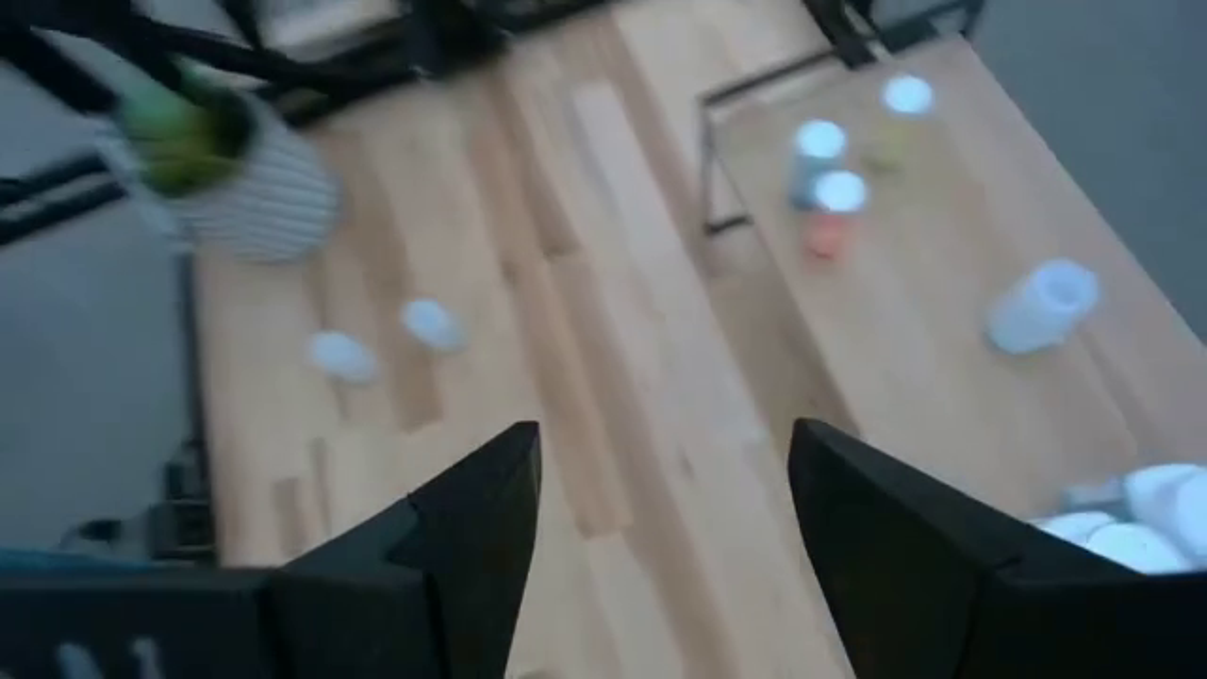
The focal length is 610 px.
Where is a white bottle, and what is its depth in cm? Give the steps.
Position in the image: (1038, 314)
Edges: (1002, 349), (1082, 268)
Size in the image = √((1082 − 1002)² + (349 − 268)²) = 114 px
Physical size ≈ 6.2 cm
Depth = focal length × physical size / size in the image = 610 × 6.2 / 114 = 33.2 cm
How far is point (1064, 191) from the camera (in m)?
0.39
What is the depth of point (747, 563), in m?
0.48
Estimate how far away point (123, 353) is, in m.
1.66
